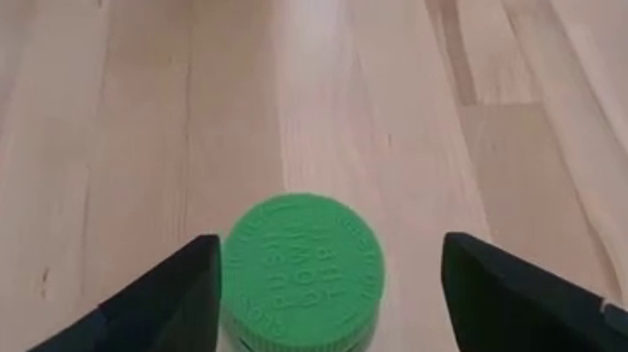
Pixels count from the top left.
Q1. lateral offset of the green medicine bottle at column 301, row 246 from the gripper fingers in millimeters? Format: JSON Use signs: + is right.
A1. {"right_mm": -8}

Q2. Along the direction of approach, how far does the green medicine bottle at column 301, row 246 lie ahead of the tips in millimeters? Format: JSON
A2. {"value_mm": 41}

